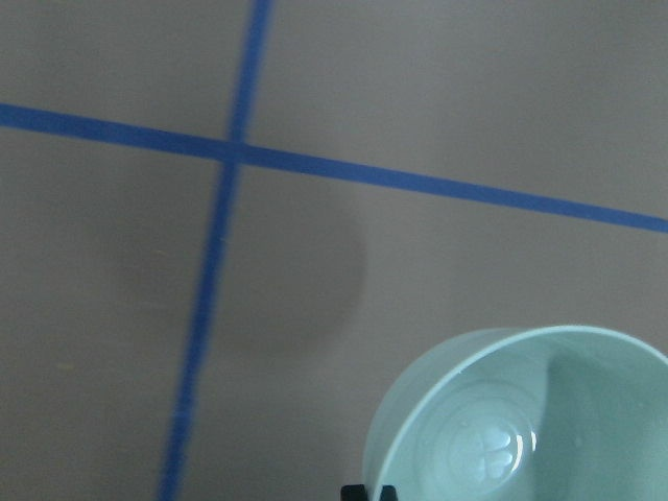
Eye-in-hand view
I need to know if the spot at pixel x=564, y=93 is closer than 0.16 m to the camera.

no

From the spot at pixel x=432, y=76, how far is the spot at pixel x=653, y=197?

0.179 m

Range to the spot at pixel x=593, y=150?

0.301 m

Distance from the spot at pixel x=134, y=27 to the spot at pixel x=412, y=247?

0.174 m

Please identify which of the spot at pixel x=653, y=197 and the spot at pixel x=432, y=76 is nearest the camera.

the spot at pixel x=432, y=76

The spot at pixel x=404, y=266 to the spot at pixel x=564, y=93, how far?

0.143 m

